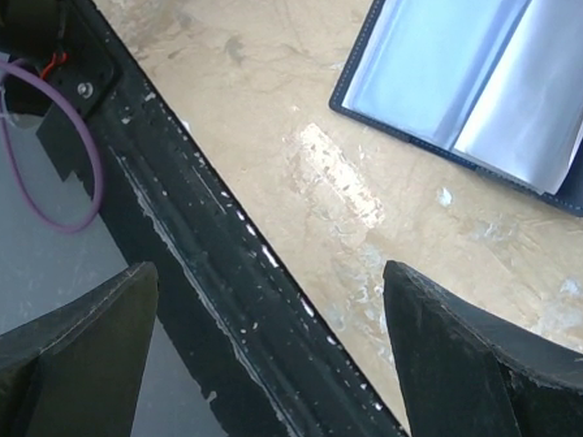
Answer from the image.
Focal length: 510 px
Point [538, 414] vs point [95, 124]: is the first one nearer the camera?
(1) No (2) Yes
(2) Yes
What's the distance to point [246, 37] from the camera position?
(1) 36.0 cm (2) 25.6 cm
(1) 36.0 cm
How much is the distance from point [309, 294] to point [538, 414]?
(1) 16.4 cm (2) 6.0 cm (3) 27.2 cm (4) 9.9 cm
(3) 27.2 cm
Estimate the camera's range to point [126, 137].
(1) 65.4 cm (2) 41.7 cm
(2) 41.7 cm
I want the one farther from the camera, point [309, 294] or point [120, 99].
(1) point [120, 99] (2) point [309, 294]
(1) point [120, 99]
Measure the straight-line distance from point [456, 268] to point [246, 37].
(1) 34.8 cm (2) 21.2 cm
(2) 21.2 cm
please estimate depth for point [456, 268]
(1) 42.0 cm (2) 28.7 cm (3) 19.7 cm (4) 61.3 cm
(2) 28.7 cm
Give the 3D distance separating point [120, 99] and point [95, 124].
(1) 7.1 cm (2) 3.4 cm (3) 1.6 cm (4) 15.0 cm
(2) 3.4 cm
